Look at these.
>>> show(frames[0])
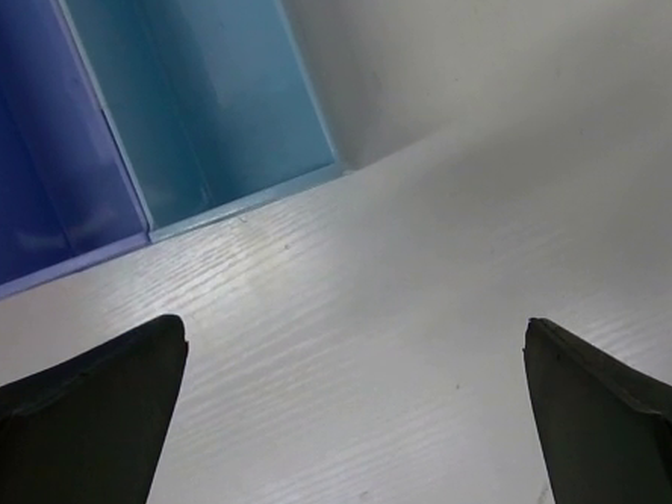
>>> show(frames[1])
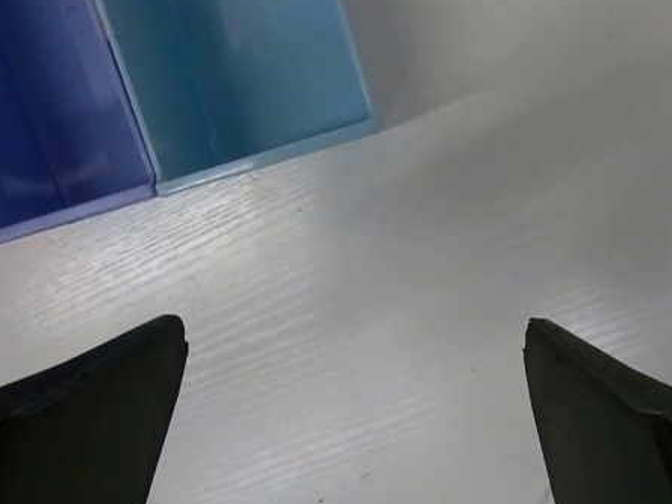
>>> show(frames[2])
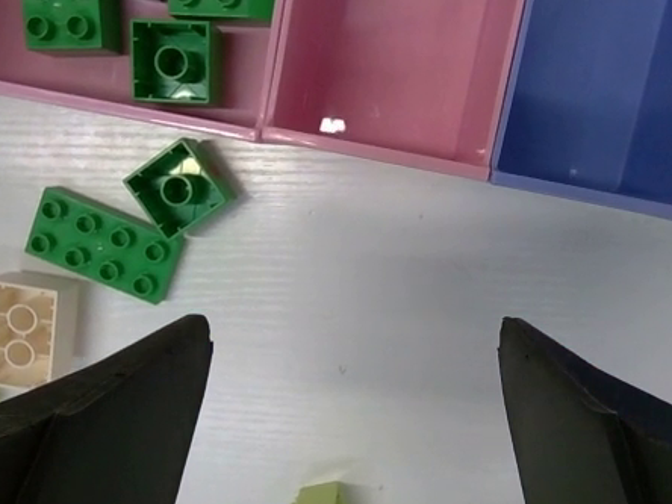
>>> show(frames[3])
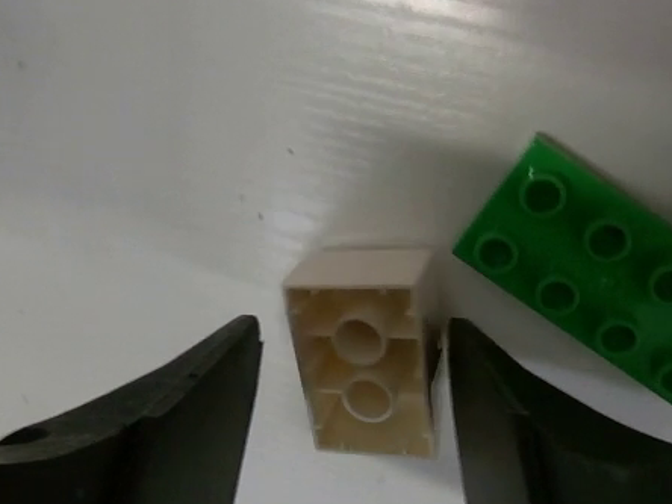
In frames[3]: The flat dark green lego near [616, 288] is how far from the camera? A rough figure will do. Looks like 12 cm.
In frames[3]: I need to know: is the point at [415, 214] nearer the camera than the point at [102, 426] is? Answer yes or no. No
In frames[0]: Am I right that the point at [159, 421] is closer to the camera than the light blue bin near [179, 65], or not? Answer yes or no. Yes
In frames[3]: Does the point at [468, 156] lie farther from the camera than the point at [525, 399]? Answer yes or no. Yes
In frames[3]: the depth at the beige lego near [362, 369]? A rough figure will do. Estimated at 13 cm.
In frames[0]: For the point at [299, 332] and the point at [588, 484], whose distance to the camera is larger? It's the point at [299, 332].
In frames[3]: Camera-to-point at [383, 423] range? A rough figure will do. Its depth is about 14 cm.
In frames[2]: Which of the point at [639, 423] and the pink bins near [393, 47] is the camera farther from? The pink bins near [393, 47] are further away.
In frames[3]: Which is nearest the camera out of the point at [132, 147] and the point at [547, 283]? The point at [547, 283] sits closer.
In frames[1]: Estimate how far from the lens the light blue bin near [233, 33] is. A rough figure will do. It's 25 cm away.
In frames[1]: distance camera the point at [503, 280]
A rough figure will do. I'd say 26 cm.
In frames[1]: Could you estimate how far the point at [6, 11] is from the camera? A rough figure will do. Close to 26 cm.
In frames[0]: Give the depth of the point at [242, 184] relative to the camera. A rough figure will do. Estimated at 28 cm.
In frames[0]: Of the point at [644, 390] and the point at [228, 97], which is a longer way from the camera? The farther one is the point at [228, 97].
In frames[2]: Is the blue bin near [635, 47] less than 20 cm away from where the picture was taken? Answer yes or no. No
